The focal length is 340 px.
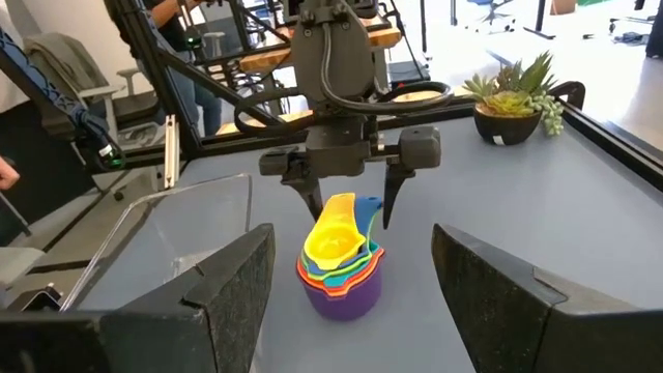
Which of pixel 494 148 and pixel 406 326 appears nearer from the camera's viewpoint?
pixel 406 326

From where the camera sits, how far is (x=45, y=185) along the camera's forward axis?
10.052 feet

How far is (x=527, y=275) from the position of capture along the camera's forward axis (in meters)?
0.072

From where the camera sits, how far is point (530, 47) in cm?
342.8

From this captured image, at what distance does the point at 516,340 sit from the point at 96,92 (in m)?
2.900

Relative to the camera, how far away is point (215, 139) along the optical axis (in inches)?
30.78

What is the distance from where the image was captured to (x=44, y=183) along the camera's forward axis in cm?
305.4

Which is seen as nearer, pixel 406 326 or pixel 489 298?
pixel 489 298

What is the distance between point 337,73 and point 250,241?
0.611ft

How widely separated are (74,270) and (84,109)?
199.8 cm

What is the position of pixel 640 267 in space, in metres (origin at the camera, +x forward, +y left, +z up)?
(0.317, -0.295, -0.078)

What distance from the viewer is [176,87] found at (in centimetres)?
69.0

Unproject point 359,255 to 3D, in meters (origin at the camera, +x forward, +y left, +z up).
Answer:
(0.308, -0.028, -0.064)

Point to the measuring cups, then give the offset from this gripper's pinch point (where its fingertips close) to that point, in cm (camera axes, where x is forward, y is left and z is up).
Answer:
[337,271], offset (18.9, 0.3, -5.8)

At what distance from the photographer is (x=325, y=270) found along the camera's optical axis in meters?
0.300

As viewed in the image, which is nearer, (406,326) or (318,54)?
(318,54)

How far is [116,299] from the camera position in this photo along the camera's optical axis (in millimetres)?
425
